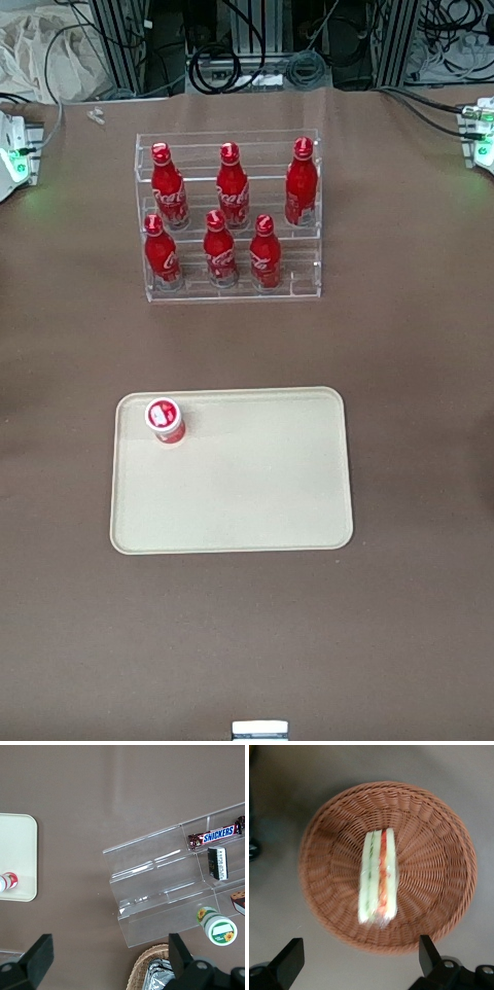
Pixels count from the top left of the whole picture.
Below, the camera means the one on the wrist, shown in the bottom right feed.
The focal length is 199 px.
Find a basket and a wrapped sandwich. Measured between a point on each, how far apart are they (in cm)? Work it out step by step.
Basket: pixel (440, 847), depth ≈ 35.2 cm
Wrapped sandwich: pixel (378, 878), depth ≈ 27.8 cm
Difference in the image plane ≈ 11.7 cm
Depth difference = 35.2 - 27.8 = 7.4 cm
Distance = √(difference in the image plane² + depth difference²) = √(11.7² + 7.4²) = 13.8 cm
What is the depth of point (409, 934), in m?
0.369
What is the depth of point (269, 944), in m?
0.438
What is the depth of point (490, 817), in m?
0.340
